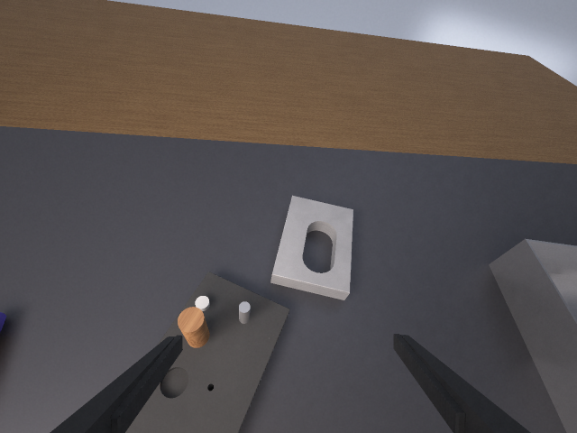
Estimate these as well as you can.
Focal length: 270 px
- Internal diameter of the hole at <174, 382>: 20mm
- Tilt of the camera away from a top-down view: 40°
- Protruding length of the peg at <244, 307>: 27mm
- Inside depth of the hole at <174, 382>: 5mm
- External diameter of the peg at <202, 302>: 12mm
